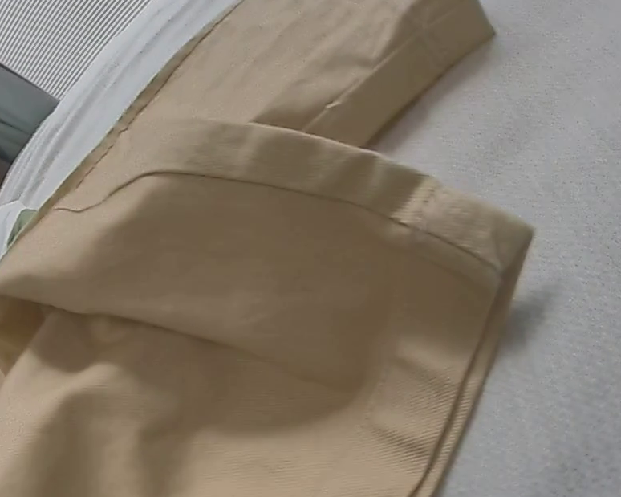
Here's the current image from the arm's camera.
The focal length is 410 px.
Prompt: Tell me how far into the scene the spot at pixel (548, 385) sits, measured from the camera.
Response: The distance from the camera to the spot at pixel (548, 385) comes out to 0.068 m.

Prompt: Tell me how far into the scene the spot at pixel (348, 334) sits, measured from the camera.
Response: The distance from the camera to the spot at pixel (348, 334) comes out to 0.089 m.

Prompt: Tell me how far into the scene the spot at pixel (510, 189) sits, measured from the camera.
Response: The distance from the camera to the spot at pixel (510, 189) comes out to 0.095 m.

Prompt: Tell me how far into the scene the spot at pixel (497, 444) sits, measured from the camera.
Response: The distance from the camera to the spot at pixel (497, 444) comes out to 0.067 m.

